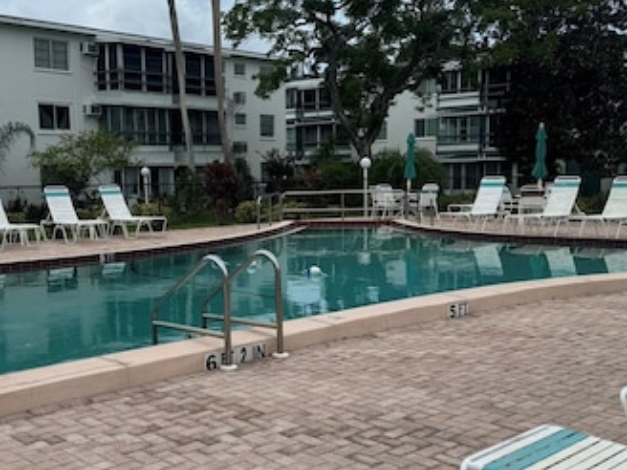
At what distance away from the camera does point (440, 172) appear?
3027cm

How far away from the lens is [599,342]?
680 cm

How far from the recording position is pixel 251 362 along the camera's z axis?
19.8ft

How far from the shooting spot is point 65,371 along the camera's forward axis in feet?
16.9

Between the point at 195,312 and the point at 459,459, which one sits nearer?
the point at 459,459

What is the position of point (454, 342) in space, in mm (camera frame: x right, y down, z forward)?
(1130, 877, 6797)

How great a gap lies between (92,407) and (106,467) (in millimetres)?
1063

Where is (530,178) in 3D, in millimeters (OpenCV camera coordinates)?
(8990, -2329, 35458)

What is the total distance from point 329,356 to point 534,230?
44.5 feet

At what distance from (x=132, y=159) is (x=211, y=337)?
1050 inches

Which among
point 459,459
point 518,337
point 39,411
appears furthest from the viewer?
point 518,337

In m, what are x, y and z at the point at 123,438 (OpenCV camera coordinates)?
(-1.00, 1.07, 4.26)

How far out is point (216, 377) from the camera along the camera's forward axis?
5.61 meters

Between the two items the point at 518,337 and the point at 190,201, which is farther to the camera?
the point at 190,201

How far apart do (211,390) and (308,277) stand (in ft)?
26.8

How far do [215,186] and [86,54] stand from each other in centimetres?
1245

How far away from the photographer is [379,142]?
165ft

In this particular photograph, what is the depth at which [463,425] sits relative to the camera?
4.55 meters

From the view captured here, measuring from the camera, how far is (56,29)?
98.0 feet

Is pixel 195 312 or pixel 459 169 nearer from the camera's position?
pixel 195 312

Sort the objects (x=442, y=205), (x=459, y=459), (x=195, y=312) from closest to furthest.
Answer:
(x=459, y=459) < (x=195, y=312) < (x=442, y=205)

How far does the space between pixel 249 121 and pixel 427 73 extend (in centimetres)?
1158

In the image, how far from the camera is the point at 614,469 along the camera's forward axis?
2.75 metres
